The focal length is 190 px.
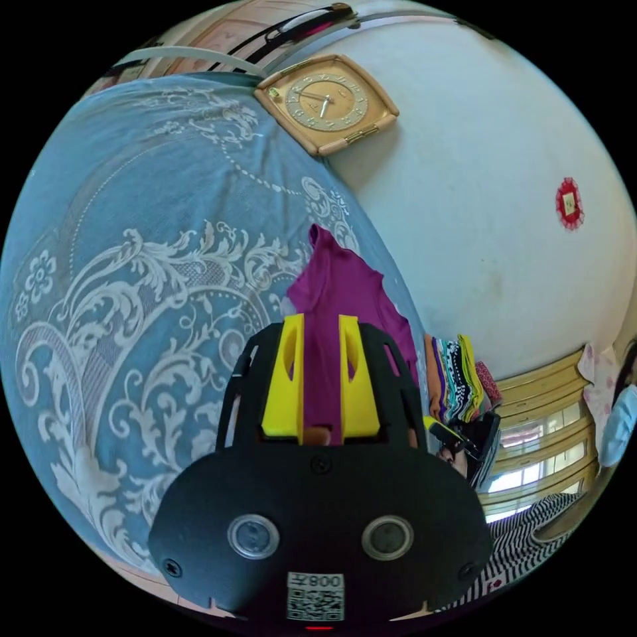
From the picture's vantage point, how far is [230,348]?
19.4 centimetres

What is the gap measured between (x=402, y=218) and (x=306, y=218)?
654mm

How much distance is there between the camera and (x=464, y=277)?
89.2 centimetres

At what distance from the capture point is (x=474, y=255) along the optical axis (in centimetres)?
77.7

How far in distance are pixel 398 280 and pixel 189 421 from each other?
38.95 inches

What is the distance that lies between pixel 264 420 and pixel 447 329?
1.49 meters

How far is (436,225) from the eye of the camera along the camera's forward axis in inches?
29.57

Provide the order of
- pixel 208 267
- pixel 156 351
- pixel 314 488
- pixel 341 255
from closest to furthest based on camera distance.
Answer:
pixel 314 488 < pixel 156 351 < pixel 208 267 < pixel 341 255

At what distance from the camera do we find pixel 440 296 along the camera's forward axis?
3.392 ft

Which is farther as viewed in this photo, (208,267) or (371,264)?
(371,264)

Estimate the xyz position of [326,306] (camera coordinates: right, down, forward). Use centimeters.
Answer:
(1.2, -3.3, 35.6)

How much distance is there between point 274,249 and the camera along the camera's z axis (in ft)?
0.95

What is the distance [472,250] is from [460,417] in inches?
41.31

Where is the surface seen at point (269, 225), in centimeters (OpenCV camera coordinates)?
(-8.9, -17.3, 29.3)

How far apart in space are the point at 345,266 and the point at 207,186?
34.3cm

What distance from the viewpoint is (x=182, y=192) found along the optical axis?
6.81 inches

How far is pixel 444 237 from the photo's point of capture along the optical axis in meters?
0.78

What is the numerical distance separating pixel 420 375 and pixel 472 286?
65.8 cm

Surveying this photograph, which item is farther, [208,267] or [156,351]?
[208,267]

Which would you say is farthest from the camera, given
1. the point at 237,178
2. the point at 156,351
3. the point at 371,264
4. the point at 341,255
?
the point at 371,264

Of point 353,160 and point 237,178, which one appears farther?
point 353,160

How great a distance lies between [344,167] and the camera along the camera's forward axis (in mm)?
685

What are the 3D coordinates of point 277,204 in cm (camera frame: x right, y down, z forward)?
(-8.7, -23.8, 32.2)
